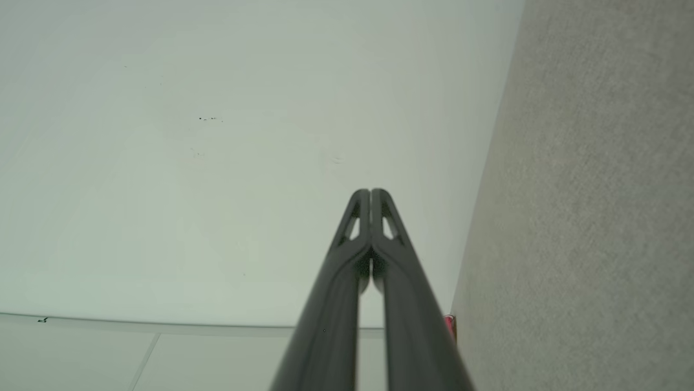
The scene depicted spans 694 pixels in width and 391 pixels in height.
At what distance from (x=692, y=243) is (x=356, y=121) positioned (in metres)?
0.520

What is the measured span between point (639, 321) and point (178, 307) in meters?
1.034

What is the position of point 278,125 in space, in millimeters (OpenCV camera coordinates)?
(-134, -138, 627)

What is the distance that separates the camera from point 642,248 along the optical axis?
15.4cm

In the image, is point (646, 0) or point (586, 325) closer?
point (646, 0)

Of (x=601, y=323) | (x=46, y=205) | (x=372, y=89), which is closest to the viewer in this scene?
(x=601, y=323)

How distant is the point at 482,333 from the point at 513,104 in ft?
0.931

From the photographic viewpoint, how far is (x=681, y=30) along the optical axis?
126 mm

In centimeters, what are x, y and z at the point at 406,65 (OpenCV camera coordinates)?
(10.1, -22.3, 52.6)

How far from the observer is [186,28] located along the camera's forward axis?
1.769 feet

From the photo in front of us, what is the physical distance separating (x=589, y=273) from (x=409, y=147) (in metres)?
0.451

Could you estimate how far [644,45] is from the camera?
0.479ft

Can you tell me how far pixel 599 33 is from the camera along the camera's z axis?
0.178 meters

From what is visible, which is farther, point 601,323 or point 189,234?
point 189,234

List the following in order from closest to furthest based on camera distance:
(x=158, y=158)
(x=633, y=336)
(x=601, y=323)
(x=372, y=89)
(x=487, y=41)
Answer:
(x=633, y=336) → (x=601, y=323) → (x=487, y=41) → (x=372, y=89) → (x=158, y=158)

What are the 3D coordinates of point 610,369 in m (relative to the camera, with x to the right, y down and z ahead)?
(0.158, 0.106, 0.179)

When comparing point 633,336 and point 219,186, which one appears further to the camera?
point 219,186

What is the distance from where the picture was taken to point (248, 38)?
53.8 centimetres

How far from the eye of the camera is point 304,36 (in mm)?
523

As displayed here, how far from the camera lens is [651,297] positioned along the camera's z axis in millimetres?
150

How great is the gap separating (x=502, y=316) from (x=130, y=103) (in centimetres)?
72.5

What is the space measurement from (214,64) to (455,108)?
1.445ft

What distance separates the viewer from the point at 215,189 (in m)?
0.715
